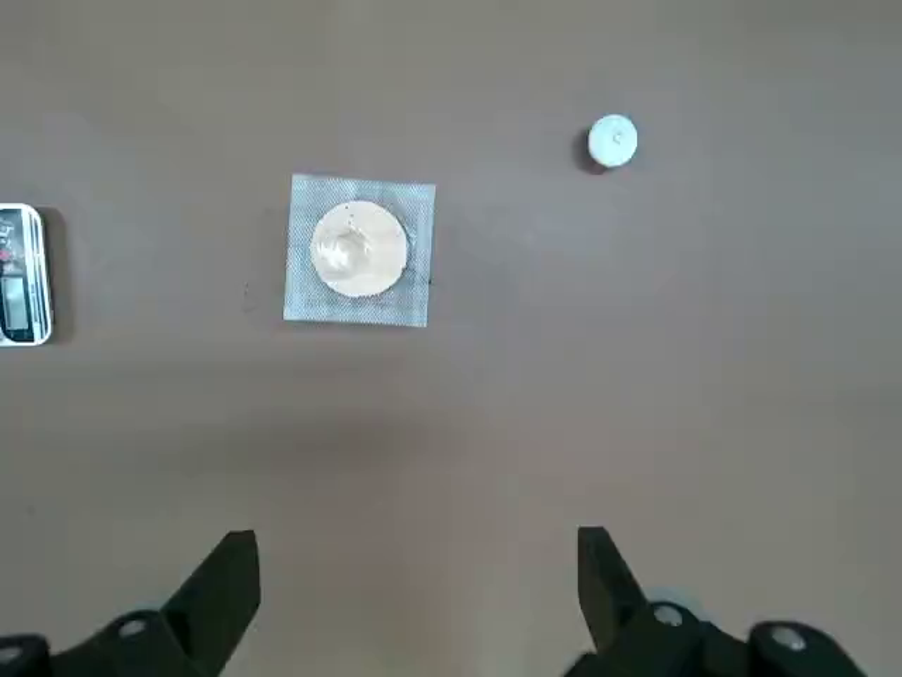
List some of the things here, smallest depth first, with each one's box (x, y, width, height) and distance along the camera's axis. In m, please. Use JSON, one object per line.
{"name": "round beige disc", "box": [310, 202, 97, 96], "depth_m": 0.472}
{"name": "white bottle cap", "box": [588, 114, 49, 54], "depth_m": 0.564}

